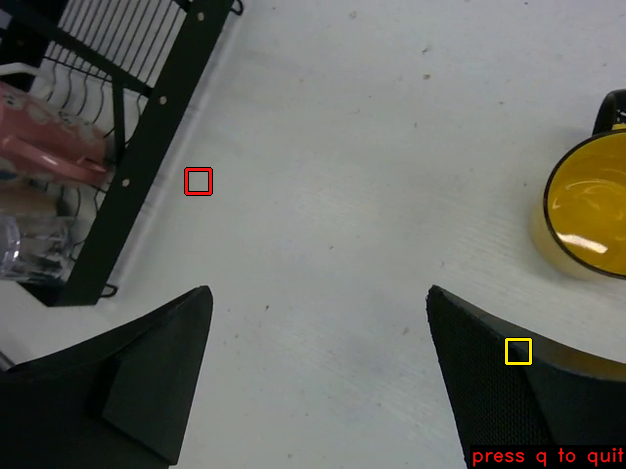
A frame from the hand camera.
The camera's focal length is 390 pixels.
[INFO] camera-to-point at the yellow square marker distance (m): 0.084
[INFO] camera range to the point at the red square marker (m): 0.431
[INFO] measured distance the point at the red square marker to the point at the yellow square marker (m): 0.401
